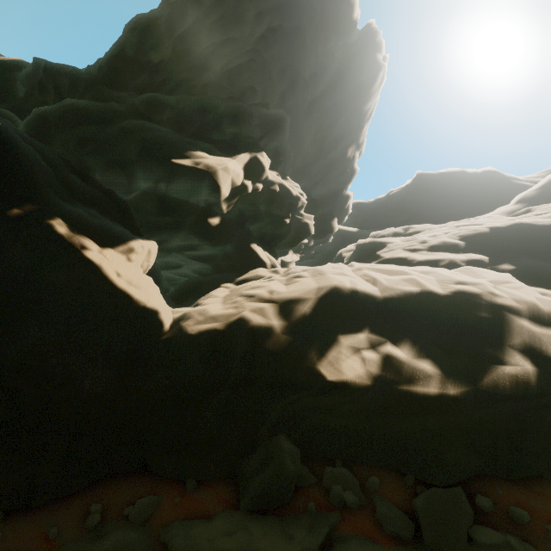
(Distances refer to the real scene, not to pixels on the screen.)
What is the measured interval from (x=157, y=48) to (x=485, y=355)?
22.9 m

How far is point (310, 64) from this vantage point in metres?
20.5

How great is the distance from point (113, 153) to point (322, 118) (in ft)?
60.6

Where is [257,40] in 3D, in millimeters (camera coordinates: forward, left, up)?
(16328, 1046, 13955)

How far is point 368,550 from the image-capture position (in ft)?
15.9

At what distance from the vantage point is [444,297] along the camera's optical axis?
8.53 m

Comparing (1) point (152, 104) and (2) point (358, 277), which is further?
(1) point (152, 104)

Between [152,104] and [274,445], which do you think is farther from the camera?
[152,104]

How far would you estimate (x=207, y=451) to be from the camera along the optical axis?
680cm

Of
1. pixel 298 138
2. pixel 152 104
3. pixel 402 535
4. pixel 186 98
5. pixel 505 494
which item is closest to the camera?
pixel 402 535

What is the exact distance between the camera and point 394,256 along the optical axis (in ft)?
46.9

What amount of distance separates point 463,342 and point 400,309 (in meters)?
1.73

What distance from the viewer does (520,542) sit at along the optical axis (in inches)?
194

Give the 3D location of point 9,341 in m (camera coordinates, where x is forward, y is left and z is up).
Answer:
(6.23, 6.02, -1.49)

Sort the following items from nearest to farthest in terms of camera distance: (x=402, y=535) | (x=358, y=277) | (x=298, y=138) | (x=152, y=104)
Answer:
1. (x=402, y=535)
2. (x=358, y=277)
3. (x=152, y=104)
4. (x=298, y=138)

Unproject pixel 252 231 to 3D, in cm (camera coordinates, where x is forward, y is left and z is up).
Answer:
(1535, 127, 247)

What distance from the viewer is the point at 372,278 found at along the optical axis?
30.6ft

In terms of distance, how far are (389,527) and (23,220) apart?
972 centimetres

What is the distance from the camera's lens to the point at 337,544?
5039mm

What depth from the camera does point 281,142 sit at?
600 inches

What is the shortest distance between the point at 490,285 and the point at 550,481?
519 cm

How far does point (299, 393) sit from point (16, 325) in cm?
679

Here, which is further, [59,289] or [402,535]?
[59,289]
